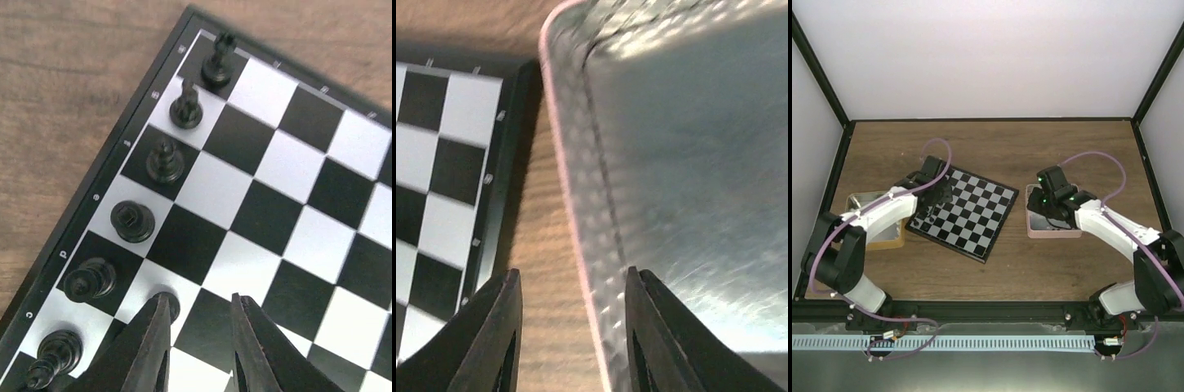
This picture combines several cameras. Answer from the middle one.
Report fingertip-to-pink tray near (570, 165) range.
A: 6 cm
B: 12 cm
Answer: A: 6 cm
